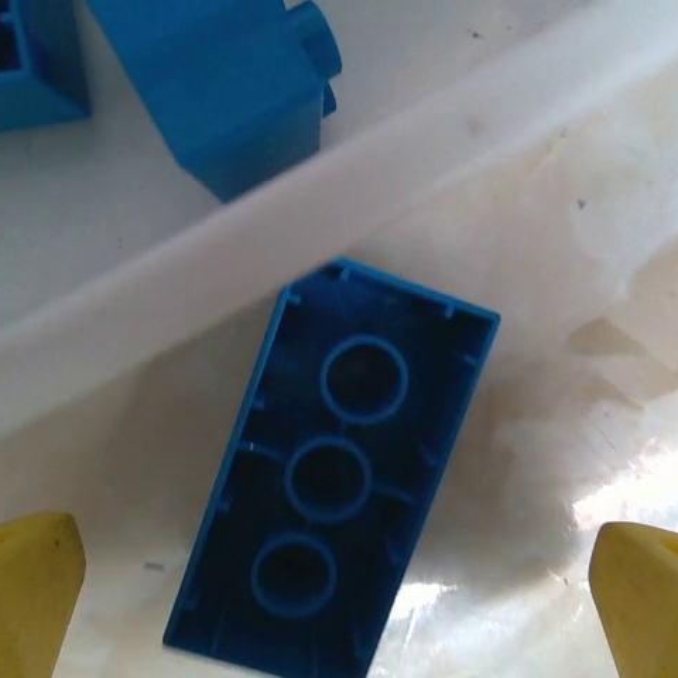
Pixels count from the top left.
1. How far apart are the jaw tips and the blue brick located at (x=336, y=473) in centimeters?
1.5 centimeters
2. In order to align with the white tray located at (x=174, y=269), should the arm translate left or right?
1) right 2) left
2
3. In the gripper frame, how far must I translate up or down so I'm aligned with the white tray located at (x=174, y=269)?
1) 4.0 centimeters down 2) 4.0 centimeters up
2
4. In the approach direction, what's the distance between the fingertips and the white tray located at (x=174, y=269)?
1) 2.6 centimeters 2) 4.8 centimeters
1
